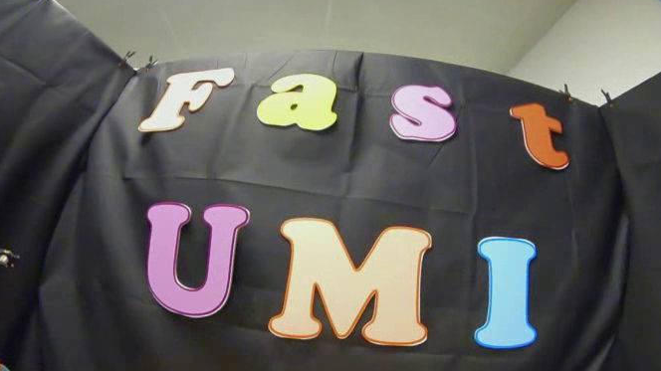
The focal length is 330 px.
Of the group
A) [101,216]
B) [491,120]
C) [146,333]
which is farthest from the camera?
[491,120]

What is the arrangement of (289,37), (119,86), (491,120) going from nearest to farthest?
(491,120) < (119,86) < (289,37)

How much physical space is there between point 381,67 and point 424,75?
152 mm

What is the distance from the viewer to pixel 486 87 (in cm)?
100.7

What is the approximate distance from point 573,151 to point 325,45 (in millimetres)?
2240

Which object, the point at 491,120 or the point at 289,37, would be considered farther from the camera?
the point at 289,37

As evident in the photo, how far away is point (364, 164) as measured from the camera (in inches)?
34.33

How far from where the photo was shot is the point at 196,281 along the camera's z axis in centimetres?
69.7

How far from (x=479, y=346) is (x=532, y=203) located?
47.6 centimetres

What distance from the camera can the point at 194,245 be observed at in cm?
74.2

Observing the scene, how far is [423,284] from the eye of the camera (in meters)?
0.697

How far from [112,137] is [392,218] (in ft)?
3.233

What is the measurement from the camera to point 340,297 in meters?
0.674

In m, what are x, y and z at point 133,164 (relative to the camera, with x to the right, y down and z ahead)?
(-0.614, -0.112, 0.880)

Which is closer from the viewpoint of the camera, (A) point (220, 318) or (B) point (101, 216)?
(A) point (220, 318)

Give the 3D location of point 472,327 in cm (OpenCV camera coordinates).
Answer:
(35.0, 36.5, 63.7)

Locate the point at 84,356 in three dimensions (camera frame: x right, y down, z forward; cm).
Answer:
(-73.3, 50.8, 59.0)

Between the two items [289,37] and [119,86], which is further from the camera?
[289,37]

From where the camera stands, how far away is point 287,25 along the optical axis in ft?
7.691

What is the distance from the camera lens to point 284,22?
2.308 meters

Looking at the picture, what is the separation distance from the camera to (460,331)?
0.634 meters

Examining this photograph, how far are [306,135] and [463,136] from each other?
0.467 metres

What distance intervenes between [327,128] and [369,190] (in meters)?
0.260
